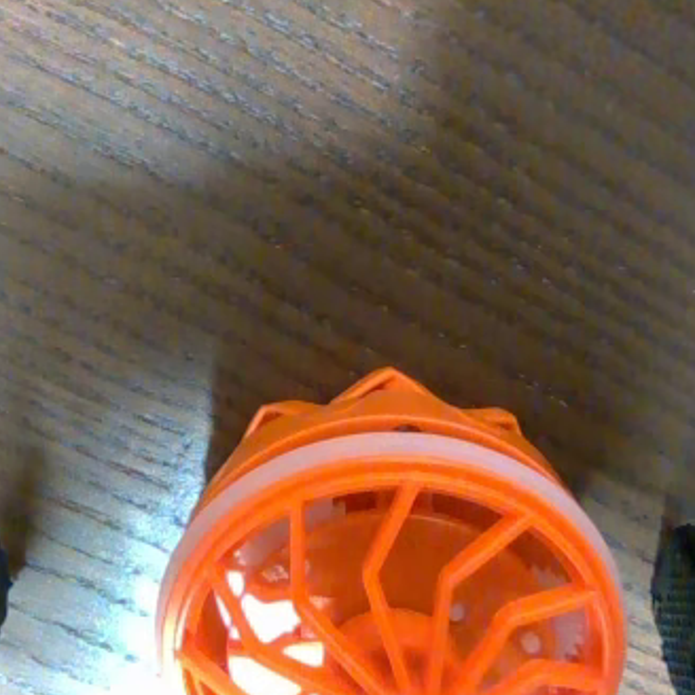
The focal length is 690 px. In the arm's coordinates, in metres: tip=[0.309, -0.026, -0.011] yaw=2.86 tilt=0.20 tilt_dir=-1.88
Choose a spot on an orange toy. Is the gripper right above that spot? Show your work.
Orange toy: at (390, 566)
Going straight down, the gripper lands at: (312, 564)
Offset right in the image ≈ 0.008 m
Offset up in the image ≈ 0.015 m
Image right, in the arm's axes = (cos(yaw), sin(yaw)) = (cos(2.86), sin(2.86)) = (-0.961, 0.278)
Image up, in the arm's axes = (-sin(yaw), cos(yaw)) = (-0.278, -0.961)
Move = offset right * image right + offset up * image up = 0.008 * (-0.961, 0.278) + 0.015 * (-0.278, -0.961) = (-0.012, -0.012) m
Goal = tip + move = (0.309, -0.026) + (-0.012, -0.012) = (0.297, -0.038) m
Distance to move = sqrt((-0.012)^2 + (-0.012)^2) = 0.017 m
Lined up (within 0.02 m)? 0.017 < 0.02, so yes
